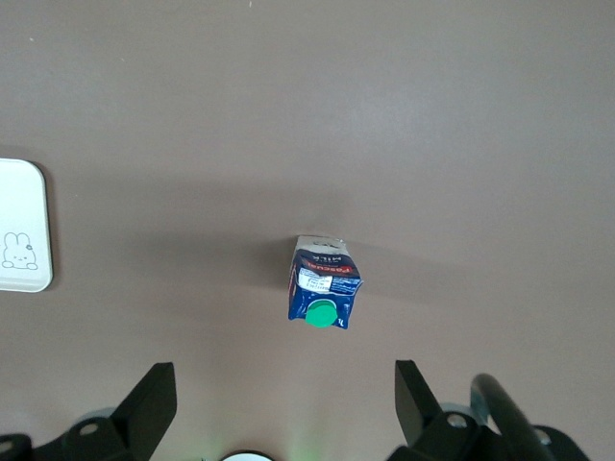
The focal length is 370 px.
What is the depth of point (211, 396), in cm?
66.8
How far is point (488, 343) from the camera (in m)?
0.626
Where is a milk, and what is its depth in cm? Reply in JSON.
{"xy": [325, 283], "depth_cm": 40.0}
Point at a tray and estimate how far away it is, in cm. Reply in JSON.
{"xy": [24, 230], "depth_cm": 60.1}
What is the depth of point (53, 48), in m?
0.543
